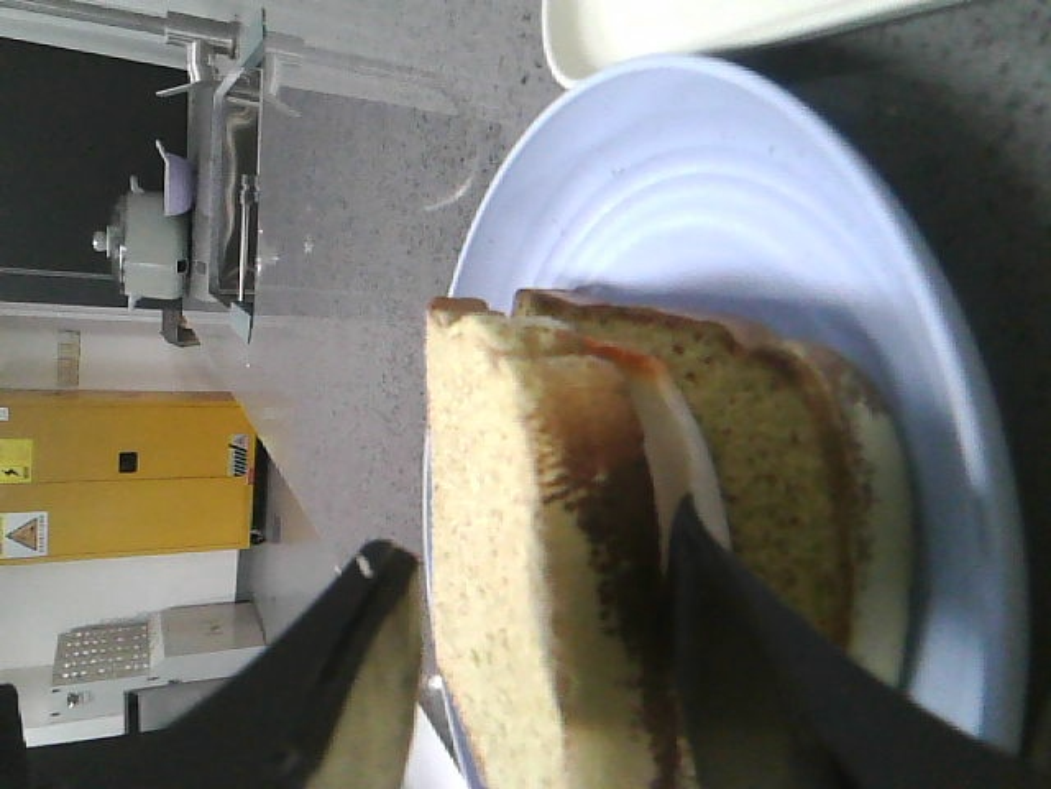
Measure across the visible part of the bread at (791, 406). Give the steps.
Physical span ≈ 3.1 cm
Edges: (717, 476), (842, 360)
Span in the image = √((842 - 717)² + (476 - 360)²) = 171 px
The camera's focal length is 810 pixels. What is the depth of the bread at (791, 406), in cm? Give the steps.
Distance from the camera = focal length · physical span / span in the image = 810 · 3.1 / 171 = 14.7 cm
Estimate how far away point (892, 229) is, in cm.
11.9
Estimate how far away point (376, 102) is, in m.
0.48
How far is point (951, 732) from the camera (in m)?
0.07
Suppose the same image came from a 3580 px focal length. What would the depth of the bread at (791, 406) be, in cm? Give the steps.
Distance from the camera = focal length · physical span / span in the image = 3580 · 3.1 / 171 = 64.9 cm
